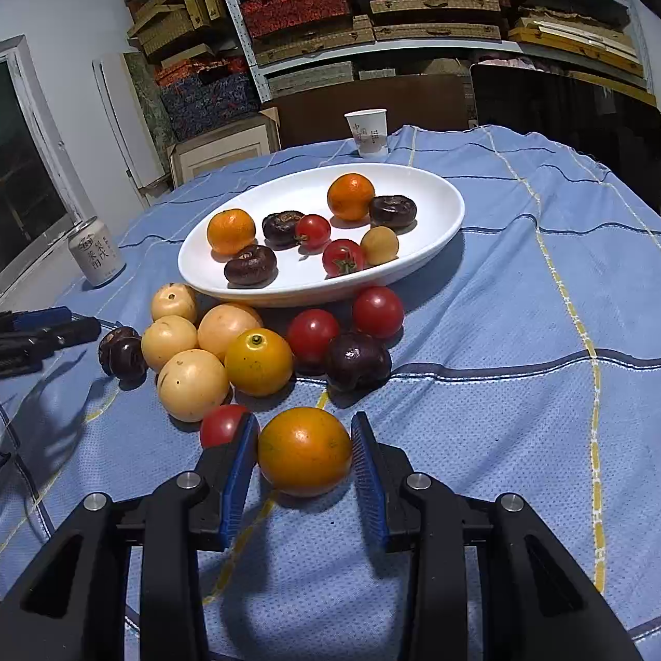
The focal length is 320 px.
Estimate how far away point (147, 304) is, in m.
0.288
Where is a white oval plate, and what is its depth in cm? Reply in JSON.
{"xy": [434, 212], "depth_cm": 25.0}
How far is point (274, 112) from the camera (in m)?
1.154
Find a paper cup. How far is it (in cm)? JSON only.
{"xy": [368, 125], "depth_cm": 43.4}
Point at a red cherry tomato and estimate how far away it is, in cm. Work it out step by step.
Location: (376, 308)
Edges: (352, 312), (403, 312)
Size in pixels = 403 − 352 = 51 px
Real size ≈ 2.9 cm
Distance from the camera = focal length × real size ÷ size in pixels = 320 × 2.9 ÷ 51 = 18.2 cm
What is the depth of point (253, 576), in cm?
10.4
